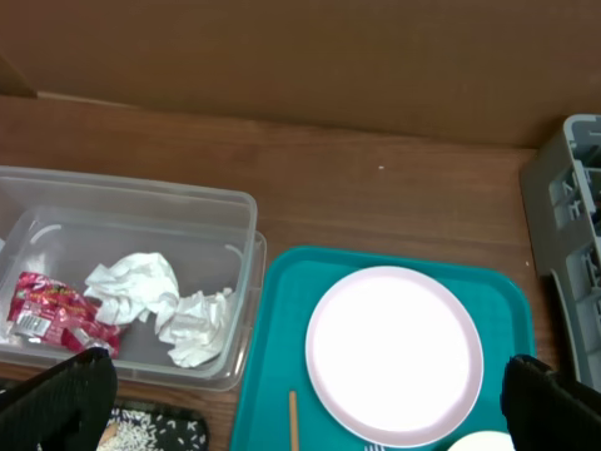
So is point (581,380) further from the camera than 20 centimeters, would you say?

yes

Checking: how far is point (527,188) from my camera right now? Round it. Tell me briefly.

About 53 centimeters.

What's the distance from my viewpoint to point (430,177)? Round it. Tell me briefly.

Point (430,177) sits about 56 centimeters away.

